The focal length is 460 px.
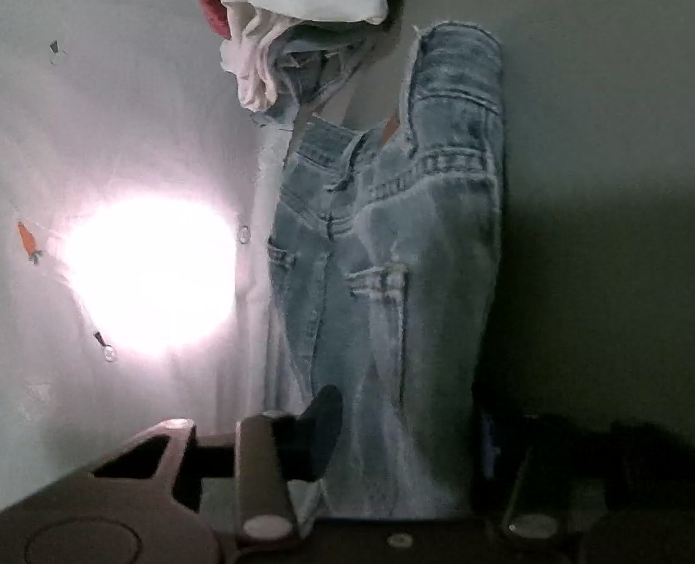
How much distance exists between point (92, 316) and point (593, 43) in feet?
2.351

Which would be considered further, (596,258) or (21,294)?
(21,294)

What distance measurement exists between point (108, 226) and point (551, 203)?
0.654 metres

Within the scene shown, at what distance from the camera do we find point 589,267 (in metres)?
0.120

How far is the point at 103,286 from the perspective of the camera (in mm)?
637

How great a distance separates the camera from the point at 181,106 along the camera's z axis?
64.1 cm

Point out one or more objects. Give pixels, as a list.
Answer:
- jeans (390, 251)

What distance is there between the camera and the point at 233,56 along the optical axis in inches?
15.85

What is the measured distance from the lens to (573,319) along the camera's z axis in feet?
0.408

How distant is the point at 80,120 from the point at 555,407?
722 mm

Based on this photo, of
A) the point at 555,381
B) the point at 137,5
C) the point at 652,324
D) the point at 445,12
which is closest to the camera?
the point at 652,324

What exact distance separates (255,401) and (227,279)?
21.1 cm

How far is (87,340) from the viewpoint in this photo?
639mm

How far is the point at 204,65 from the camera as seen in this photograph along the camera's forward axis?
643 mm

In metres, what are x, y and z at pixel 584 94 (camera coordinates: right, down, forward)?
(0.073, -0.060, 0.123)

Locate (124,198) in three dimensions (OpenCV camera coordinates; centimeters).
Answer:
(-34.1, -12.5, 63.1)

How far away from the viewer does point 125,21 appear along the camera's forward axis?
0.583 meters

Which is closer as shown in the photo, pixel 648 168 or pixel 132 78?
pixel 648 168
